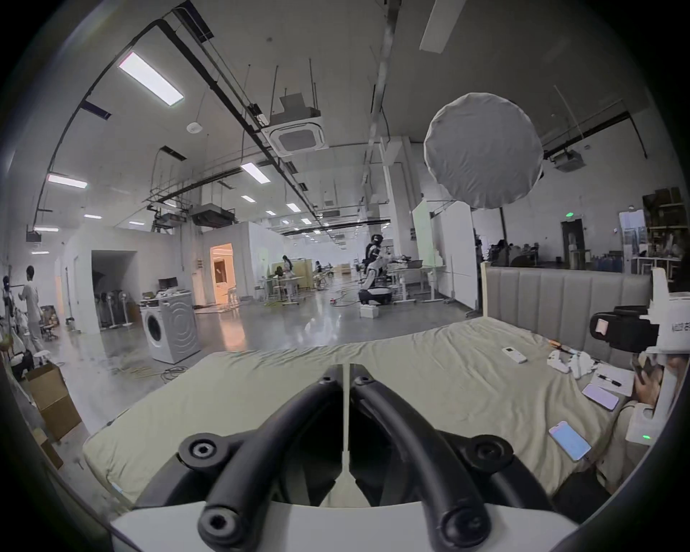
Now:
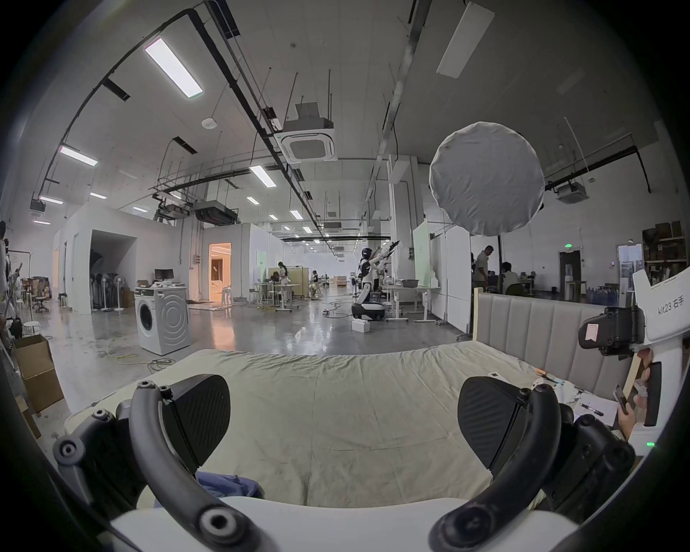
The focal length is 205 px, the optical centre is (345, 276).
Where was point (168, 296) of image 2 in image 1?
[173, 304]
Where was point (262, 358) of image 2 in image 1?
[273, 355]
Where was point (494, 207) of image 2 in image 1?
[493, 179]
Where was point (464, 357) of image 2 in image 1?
[476, 334]
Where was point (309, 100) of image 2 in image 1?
[293, 92]
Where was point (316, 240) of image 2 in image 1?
[316, 231]
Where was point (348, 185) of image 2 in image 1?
[342, 172]
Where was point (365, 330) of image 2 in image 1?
[374, 315]
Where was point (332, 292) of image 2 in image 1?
[338, 280]
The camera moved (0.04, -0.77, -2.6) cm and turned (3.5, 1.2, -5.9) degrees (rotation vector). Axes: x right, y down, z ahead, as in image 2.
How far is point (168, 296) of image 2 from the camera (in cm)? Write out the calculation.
Match in image 1: (173, 304)
Lens distortion: too large to triangulate
Estimated depth ≈ 191.4 cm
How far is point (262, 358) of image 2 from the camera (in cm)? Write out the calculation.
Match in image 1: (273, 355)
Lens distortion: too large to triangulate
Estimated depth ≈ 111.1 cm
